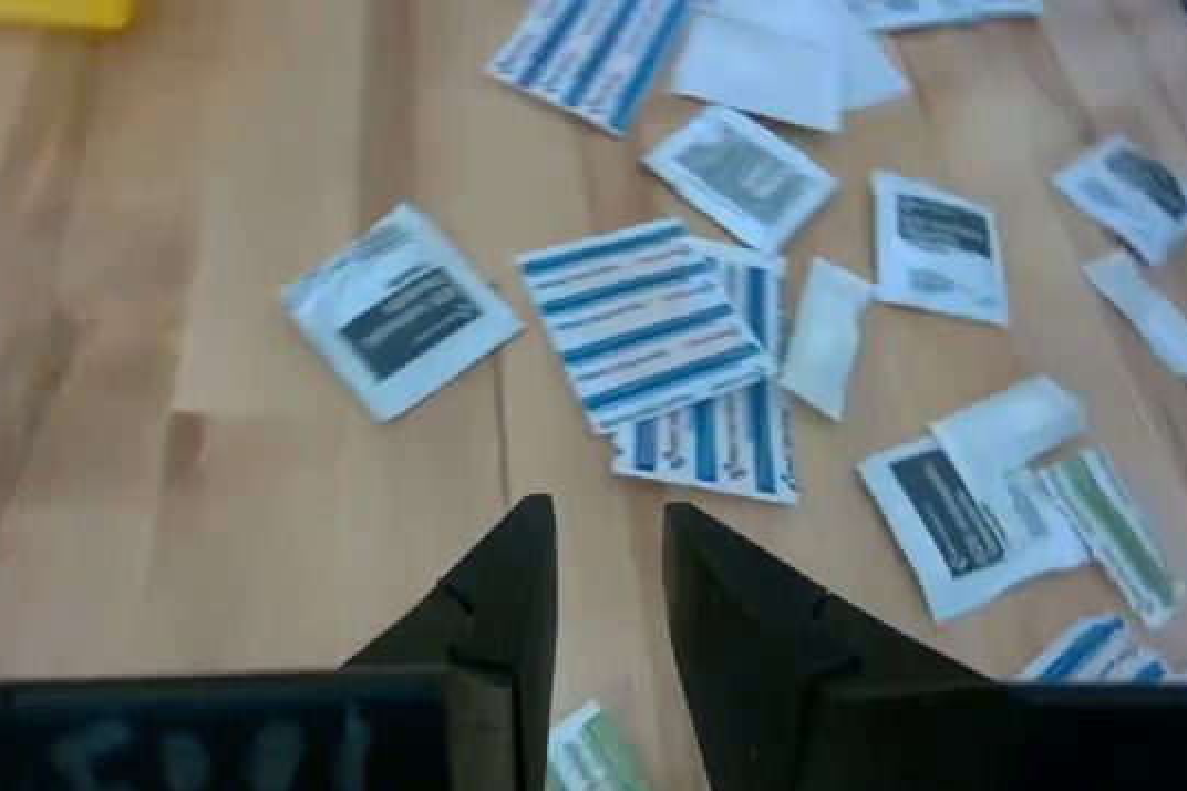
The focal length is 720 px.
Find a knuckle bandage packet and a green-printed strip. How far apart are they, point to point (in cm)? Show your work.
Knuckle bandage packet: pixel (401, 317), depth ≈ 20.4 cm
Green-printed strip: pixel (1119, 530), depth ≈ 21.6 cm
Gap across the image ≈ 22.4 cm
Depth gap = 21.6 − 20.4 = 1.2 cm
Straight-line distance = √(gap across the image² + depth gap²) = √(22.4² + 1.2²) = 22.4 cm
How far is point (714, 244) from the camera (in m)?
0.238
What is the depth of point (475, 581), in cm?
7.7
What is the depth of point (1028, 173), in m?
0.282
